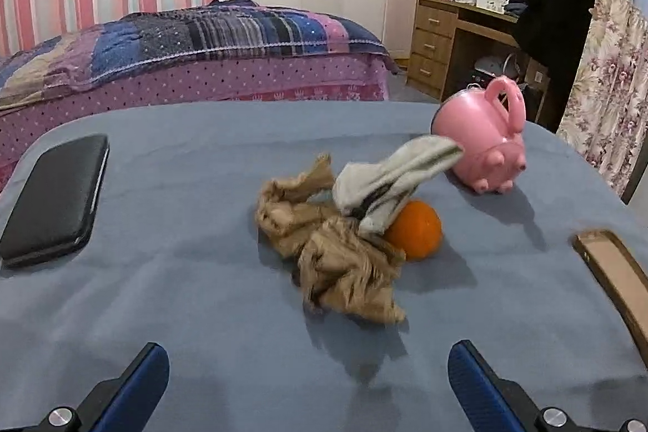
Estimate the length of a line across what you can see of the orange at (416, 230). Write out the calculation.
Real size ≈ 3.2 cm
Opposite edges: (398, 214), (438, 249)
Size in pixels = √((438 - 398)² + (249 - 214)²) = 53 px
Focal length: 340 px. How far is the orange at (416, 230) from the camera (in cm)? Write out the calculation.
Depth = focal length × real size / size in pixels = 340 × 3.2 / 53 = 20.5 cm
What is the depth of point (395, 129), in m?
0.33
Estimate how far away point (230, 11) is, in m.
1.08
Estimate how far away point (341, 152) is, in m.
0.28
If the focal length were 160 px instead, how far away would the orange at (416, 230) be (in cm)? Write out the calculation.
Depth = focal length × real size / size in pixels = 160 × 3.2 / 53 = 9.7 cm
